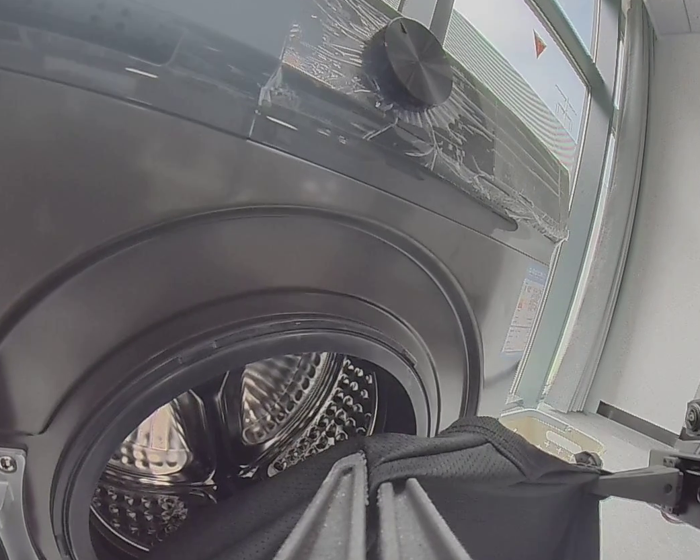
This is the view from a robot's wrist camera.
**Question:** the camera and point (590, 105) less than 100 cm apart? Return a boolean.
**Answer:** false

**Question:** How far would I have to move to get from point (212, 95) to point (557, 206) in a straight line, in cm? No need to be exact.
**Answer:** 37

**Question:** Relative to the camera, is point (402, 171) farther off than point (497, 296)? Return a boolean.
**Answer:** false

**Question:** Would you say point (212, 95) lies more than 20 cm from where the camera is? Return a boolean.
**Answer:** false

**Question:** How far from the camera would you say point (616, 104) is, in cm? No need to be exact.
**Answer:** 174

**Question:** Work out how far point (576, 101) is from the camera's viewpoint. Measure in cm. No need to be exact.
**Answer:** 164

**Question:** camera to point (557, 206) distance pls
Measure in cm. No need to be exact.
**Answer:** 36

